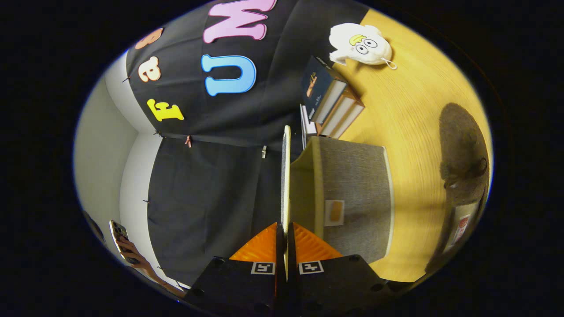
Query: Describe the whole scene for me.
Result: A fisheye wrist view shows a gripper with orange fingertips by a grey fabric bin on a light wood table, with a few books standing behind it. A white plush with big round eyes and a dark rounded object are also on the table. Black cloth with large colourful letters hangs to the left.
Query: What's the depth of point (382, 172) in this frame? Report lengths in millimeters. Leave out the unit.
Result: 213
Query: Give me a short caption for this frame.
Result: Gripper at a fabric bin on a table
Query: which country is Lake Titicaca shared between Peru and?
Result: Lake Titicaca is shared between Peru and Bolivia.
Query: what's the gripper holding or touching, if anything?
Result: A thin, pale upright panel, seen edge-on
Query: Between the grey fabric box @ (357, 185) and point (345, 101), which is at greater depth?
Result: point (345, 101)
